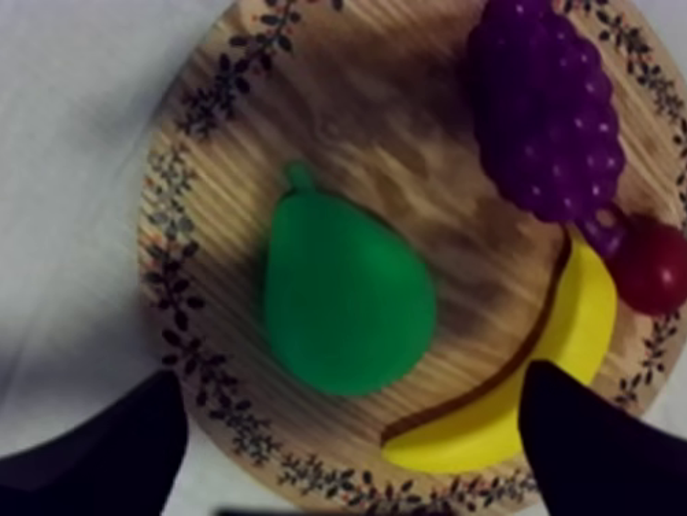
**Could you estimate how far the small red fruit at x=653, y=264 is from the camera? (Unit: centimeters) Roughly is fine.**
Around 22 cm.

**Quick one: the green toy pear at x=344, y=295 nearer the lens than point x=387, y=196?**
Yes.

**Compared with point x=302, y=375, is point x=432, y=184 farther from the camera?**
Yes.

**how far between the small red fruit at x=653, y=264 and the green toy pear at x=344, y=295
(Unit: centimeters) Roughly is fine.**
Around 15 cm.

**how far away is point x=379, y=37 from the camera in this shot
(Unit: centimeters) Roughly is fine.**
Around 21 cm.

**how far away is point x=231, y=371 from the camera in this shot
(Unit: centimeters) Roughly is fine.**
Around 22 cm.

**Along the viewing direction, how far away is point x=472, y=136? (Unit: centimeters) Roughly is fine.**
Around 23 cm.

